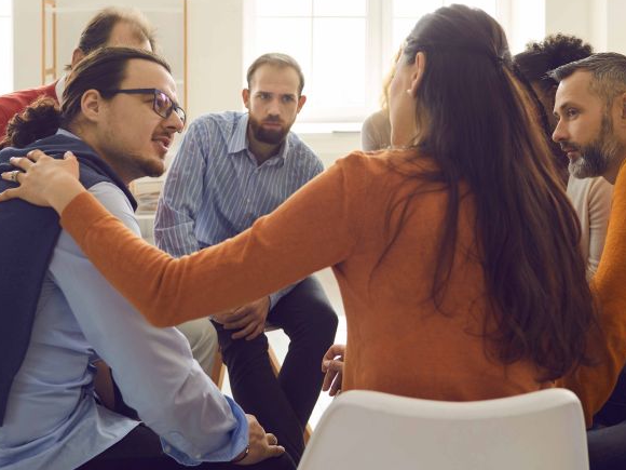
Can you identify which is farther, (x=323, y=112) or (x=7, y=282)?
(x=323, y=112)

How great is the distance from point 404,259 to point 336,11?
471cm

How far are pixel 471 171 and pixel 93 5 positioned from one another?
425cm

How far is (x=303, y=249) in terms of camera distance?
1064mm

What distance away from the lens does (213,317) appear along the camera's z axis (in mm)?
2327

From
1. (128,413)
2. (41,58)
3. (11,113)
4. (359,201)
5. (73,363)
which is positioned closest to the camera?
(359,201)

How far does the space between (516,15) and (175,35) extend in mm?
2375

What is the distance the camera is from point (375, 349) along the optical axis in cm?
109

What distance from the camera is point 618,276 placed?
1.29 metres

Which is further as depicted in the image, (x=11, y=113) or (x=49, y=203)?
(x=11, y=113)

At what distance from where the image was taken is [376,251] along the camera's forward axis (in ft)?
3.54

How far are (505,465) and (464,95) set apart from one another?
508mm

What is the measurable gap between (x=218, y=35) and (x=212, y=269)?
13.5 feet

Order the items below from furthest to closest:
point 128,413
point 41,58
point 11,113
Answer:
1. point 41,58
2. point 11,113
3. point 128,413

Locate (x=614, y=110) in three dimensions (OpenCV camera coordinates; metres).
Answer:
(0.64, -0.26, 1.68)

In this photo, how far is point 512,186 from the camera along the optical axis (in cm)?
109

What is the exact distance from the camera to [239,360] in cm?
226

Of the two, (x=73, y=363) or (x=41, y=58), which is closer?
(x=73, y=363)

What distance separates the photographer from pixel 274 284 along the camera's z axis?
1.10 meters

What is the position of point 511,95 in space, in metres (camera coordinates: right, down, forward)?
(0.28, -0.20, 1.14)

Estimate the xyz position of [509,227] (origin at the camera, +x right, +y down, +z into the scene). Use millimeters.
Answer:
(266, -10, 1075)

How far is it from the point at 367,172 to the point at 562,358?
0.39 metres

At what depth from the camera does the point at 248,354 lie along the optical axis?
227 cm
